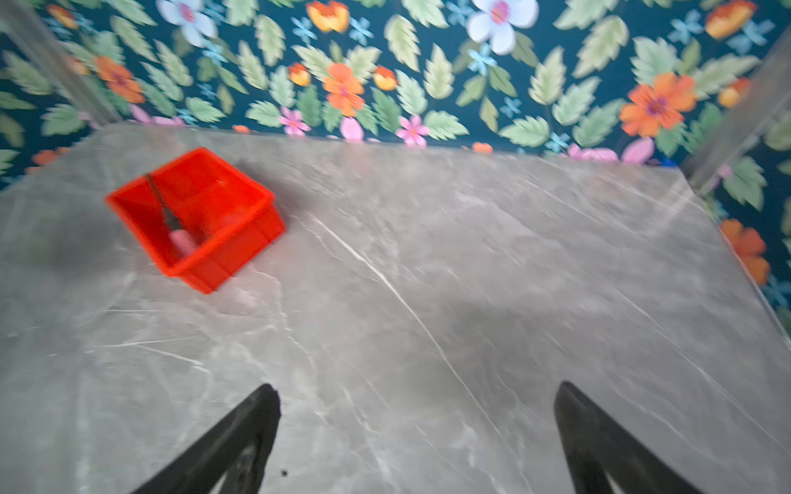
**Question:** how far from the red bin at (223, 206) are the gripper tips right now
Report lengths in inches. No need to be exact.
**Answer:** 17 inches

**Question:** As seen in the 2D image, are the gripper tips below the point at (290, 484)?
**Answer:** no

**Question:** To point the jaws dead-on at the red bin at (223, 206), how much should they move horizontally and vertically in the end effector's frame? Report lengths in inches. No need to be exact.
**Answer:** 11 inches to the left; 2 inches down

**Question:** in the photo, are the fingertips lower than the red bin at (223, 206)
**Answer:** yes

